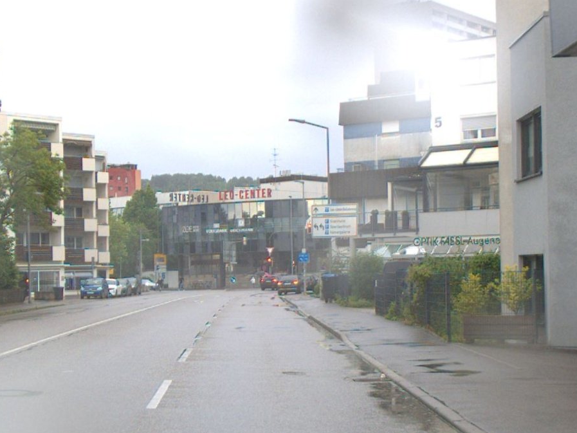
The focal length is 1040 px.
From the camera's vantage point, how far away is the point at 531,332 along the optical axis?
20815 mm

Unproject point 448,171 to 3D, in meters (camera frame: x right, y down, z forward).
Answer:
(8.14, -2.19, 53.76)

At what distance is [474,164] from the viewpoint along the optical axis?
53120 mm

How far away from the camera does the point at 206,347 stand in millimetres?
20301

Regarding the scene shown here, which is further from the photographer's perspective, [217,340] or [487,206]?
[487,206]

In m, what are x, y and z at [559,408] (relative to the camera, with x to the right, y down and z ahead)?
(2.77, 1.88, 10.72)

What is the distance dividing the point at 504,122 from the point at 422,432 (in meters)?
16.3

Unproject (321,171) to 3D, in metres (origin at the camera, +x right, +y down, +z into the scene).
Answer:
(1.60, -2.06, 50.55)

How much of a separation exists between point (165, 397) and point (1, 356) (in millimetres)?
6353

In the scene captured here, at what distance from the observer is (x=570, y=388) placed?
12389mm

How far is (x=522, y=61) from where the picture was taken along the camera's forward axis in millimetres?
22610

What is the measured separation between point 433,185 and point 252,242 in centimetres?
1019

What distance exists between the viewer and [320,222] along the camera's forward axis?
50871 mm

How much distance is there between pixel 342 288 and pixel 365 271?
256 cm

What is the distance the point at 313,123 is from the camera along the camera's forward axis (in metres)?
50.7

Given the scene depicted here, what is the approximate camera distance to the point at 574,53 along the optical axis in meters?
9.48

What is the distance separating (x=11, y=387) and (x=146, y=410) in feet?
8.84

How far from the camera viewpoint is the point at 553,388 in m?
12.4

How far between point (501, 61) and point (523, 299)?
6.58 m
